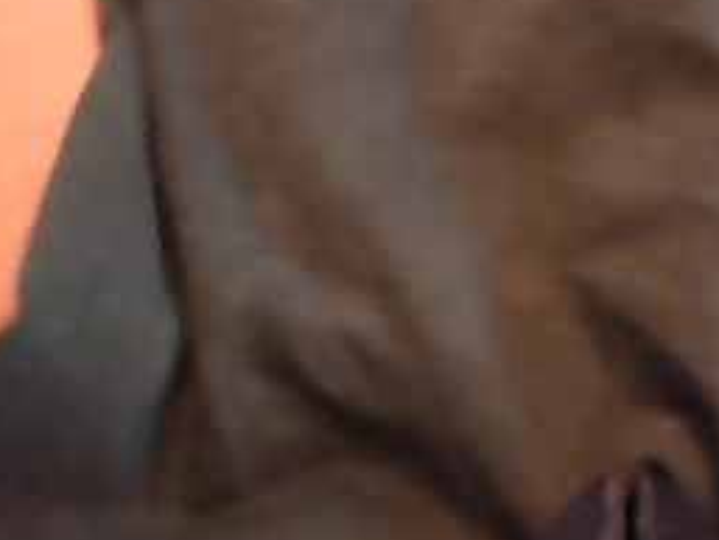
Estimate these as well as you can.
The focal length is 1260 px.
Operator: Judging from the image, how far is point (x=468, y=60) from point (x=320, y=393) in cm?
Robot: 4.5
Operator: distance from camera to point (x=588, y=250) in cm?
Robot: 14.7
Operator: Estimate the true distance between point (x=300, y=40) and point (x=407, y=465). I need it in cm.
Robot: 5.5
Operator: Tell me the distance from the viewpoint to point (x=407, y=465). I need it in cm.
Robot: 14.8
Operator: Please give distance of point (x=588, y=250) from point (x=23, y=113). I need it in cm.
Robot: 7.1
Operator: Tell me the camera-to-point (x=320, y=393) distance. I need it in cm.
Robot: 15.1
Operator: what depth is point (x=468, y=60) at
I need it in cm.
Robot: 15.7
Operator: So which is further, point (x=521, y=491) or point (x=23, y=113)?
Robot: point (x=23, y=113)
